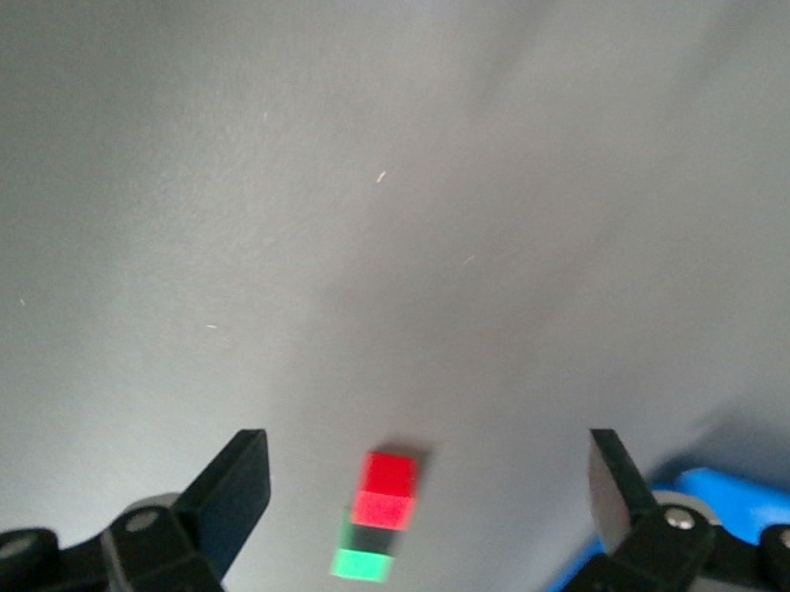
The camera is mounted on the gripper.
**Is the small bright red plastic cube at pixel x=385, y=500 narrow enough for a 2 cm grip?**
no

**i want the green cube at pixel x=354, y=564 where the small bright red plastic cube at pixel x=385, y=500 is. how far left/right, up/down and forward/back in camera terms?**
right: 3.7 cm, up: 9.4 cm and back: 8.7 cm

